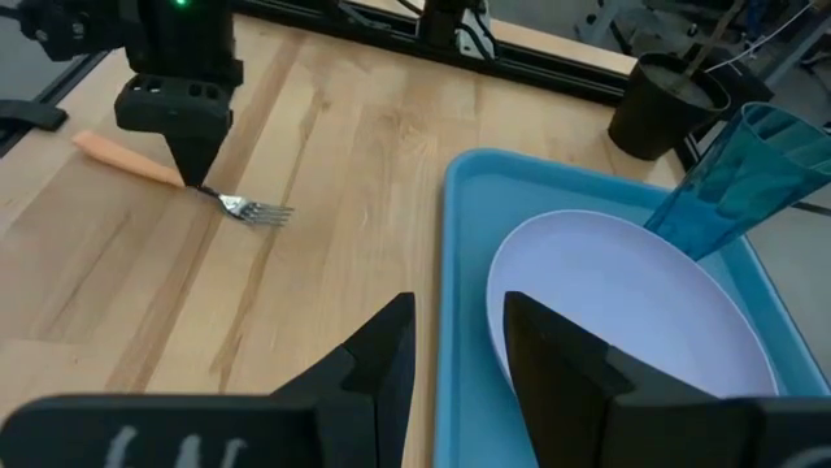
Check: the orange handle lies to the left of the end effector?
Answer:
yes
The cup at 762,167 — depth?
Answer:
32.9 cm
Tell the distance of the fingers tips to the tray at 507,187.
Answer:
35.9 cm
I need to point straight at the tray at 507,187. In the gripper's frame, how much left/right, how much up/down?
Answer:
8.5 cm right, then 5.5 cm down
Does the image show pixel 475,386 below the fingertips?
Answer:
yes
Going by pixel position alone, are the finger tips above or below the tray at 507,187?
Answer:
below
